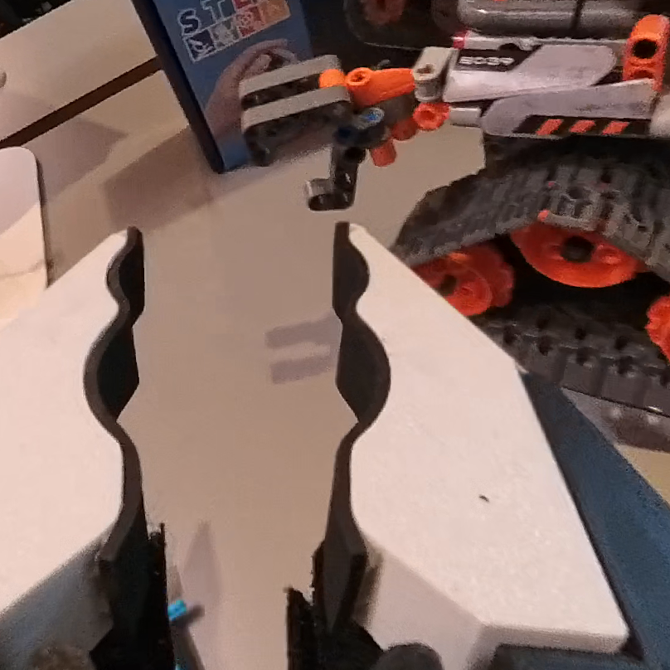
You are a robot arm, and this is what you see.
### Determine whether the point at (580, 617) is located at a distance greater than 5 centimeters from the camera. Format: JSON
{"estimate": true}

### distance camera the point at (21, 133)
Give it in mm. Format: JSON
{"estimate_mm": 413}

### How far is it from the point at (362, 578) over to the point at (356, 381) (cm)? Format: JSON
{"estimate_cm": 4.0}

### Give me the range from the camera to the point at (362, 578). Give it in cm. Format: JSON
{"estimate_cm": 7.2}

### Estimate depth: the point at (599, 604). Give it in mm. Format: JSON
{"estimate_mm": 70}

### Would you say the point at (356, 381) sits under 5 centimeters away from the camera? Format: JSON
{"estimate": false}

